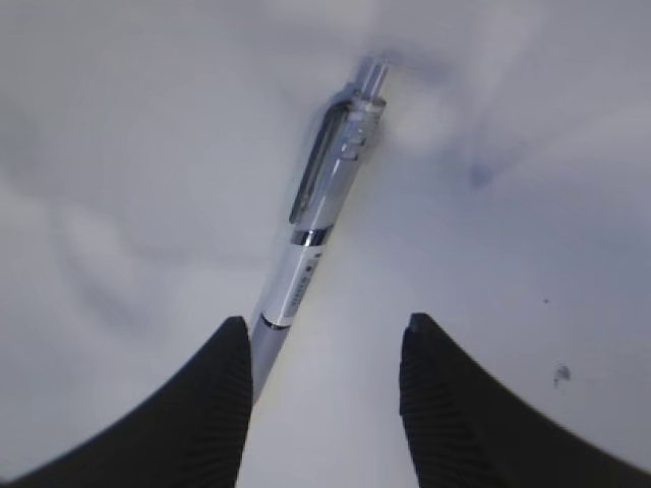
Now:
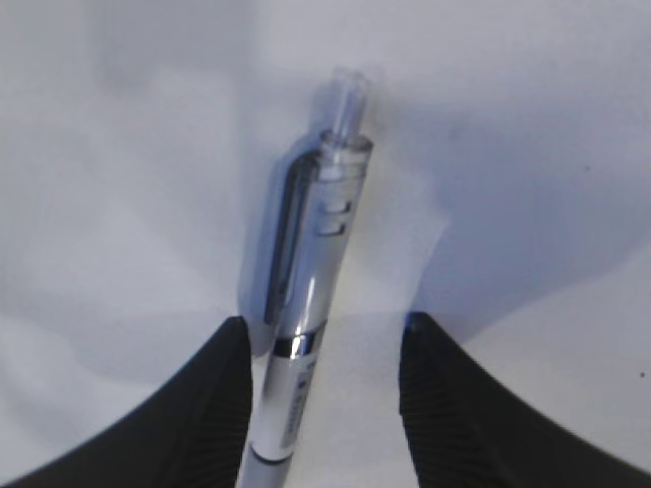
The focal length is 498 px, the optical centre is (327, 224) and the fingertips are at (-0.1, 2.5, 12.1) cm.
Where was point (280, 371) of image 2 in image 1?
[294, 255]
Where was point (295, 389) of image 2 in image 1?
[303, 271]
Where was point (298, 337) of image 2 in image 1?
[312, 231]
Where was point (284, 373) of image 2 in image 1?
[297, 257]
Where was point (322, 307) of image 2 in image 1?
[333, 212]
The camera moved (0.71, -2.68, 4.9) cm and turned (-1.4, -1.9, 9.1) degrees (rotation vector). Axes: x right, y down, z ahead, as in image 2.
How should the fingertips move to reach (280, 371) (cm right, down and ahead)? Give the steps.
Same point in image 1: (294, 255)
Lens distortion: small
Corrected for the turn = (294, 255) rotated by (1.4, 1.9, -9.1) degrees = (315, 246)
Disparity in y = 246 − 371 = -125 px
Pixels from centre = 246 − 224 = 22 px
Depth = (focal length × move down − pixels from centre × move ahead) / disparity = (498 × (-2.68) − 22 × 4.9) / (-125) = (-1334.64 − 107.8) / (-125) = -1442.44 / (-125) = 11.5 cm
Right of the camera = (x − centre x) × depth / focal length = (280 − 327) × 11.5 / 498 = -1.1 cm
Down from the camera = (y − centre y) × depth / focal length = (371 − 224) × 11.5 / 498 = 3.4 cm
Offset = (right, down, depth) − fingertips = (-1.1, 3.4, 11.5) − (-0.1, 2.5, 12.1) = (-1.0, 0.9, -0.6) cm
If I closed now, would that point be between the fingertips? yes
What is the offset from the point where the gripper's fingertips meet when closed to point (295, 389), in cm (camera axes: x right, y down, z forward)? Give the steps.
Same point in image 1: (303, 271)
Lens distortion: small
Corrected for the turn = (303, 271) rotated by (1.4, 1.9, -9.1) degrees = (326, 261)
Disparity in y = 261 − 389 = -128 px
Pixels from centre = 261 − 224 = 37 px
Depth = (focal length × move down − pixels from centre × move ahead) / disparity = (498 × (-2.68) − 37 × 4.9) / (-128) = (-1334.64 − 181.3) / (-128) = -1515.94 / (-128) = 11.8 cm
Right of the camera = (x − centre x) × depth / focal length = (295 − 327) × 11.8 / 498 = -0.8 cm
Down from the camera = (y − centre y) × depth / focal length = (389 − 224) × 11.8 / 498 = 3.9 cm
Offset = (right, down, depth) − fingertips = (-0.8, 3.9, 11.8) − (-0.1, 2.5, 12.1) = (-0.7, 1.4, -0.3) cm
If I closed now, would that point be between the fingertips? maybe
